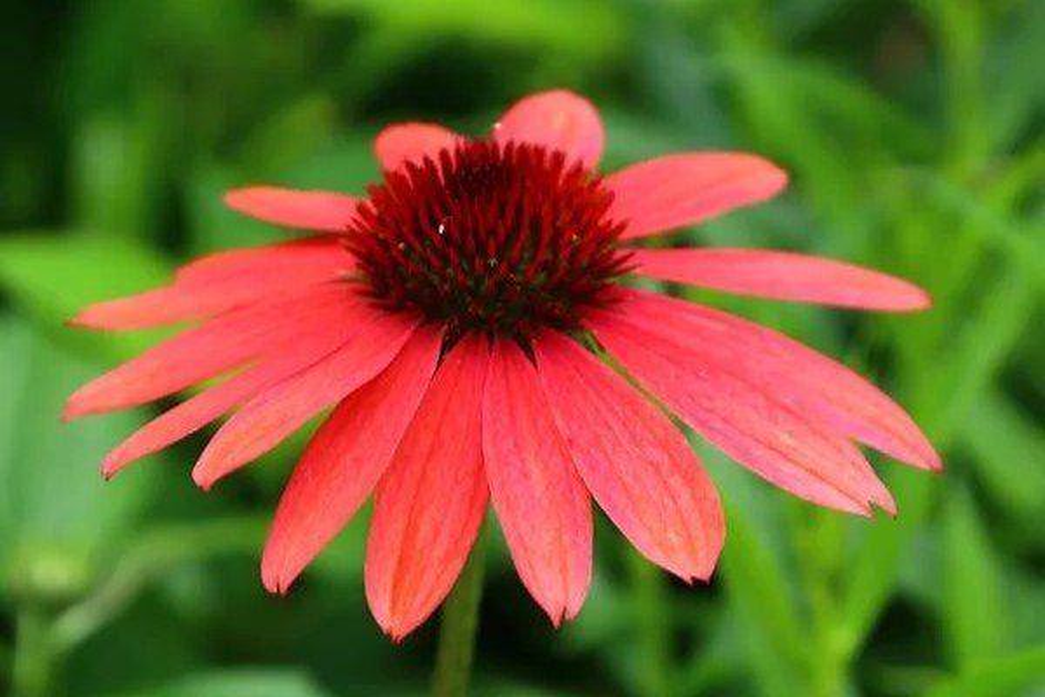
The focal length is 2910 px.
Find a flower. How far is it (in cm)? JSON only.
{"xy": [505, 363], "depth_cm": 31.8}
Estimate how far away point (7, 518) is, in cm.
43.6
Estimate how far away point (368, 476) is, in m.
0.29
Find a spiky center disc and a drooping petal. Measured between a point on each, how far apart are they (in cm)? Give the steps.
Spiky center disc: at (490, 241), depth: about 33.6 cm
Drooping petal: at (782, 373), depth: about 31.6 cm
Difference in the image plane: about 3.5 cm
Depth difference = 33.6 - 31.6 = 2.0 cm
Distance = sqrt(difference in the image plane^2 + depth difference^2) = sqrt(3.5^2 + 2.0^2) = 4.0 cm
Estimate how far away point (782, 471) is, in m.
0.30
